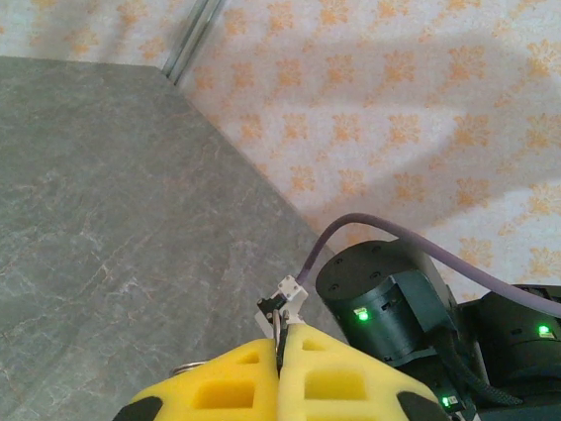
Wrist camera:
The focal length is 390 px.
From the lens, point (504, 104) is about 21.2 inches away.
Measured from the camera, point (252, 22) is 26.9 inches away.
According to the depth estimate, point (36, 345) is 12.1 inches from the camera.
